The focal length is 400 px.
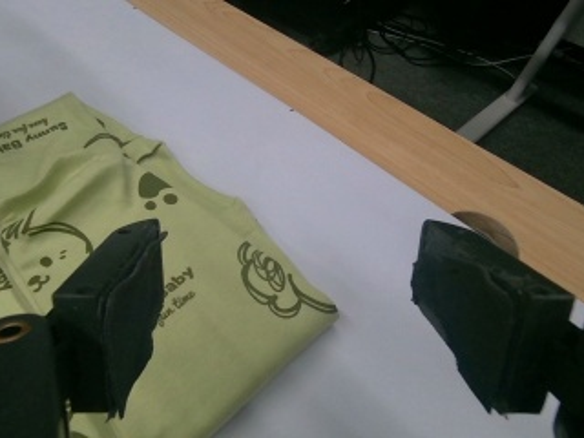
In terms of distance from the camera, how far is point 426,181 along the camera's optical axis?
0.29m

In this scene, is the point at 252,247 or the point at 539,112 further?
the point at 539,112

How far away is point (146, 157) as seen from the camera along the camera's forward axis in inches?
9.34

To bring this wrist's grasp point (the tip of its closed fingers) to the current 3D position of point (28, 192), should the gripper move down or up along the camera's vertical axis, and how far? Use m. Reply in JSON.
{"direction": "up", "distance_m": 0.021}

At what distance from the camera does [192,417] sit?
0.16 m

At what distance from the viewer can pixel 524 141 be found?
1.38 meters

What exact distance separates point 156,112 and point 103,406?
248mm

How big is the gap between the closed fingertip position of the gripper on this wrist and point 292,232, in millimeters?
115

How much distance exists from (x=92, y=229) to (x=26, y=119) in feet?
0.35

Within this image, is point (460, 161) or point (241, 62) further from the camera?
point (241, 62)

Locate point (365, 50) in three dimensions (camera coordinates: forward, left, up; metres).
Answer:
(1.612, -0.291, 0.674)

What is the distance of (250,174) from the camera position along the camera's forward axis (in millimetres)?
251

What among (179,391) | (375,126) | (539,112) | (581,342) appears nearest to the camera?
(581,342)

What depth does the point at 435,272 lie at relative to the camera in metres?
0.09

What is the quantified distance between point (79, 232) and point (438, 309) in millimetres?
181

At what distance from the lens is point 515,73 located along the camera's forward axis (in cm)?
159.7

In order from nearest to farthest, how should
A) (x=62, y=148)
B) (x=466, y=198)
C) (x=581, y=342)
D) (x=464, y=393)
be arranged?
1. (x=581, y=342)
2. (x=464, y=393)
3. (x=62, y=148)
4. (x=466, y=198)

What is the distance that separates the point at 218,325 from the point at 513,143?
143.8 centimetres

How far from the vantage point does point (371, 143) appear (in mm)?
312

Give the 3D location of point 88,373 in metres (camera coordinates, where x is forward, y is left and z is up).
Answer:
(0.059, 0.032, -0.024)

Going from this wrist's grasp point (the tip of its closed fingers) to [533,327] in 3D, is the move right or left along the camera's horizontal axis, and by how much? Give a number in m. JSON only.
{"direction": "right", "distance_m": 0.041}

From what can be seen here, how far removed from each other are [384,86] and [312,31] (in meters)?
0.34

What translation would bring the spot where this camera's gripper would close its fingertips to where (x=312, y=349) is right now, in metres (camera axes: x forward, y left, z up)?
(0.075, -0.011, -0.055)

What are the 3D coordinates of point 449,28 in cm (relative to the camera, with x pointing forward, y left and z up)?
(162.8, -62.1, 75.7)

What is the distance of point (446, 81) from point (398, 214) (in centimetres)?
148.0

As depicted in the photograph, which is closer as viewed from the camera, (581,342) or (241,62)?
(581,342)

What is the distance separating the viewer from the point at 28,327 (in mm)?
59
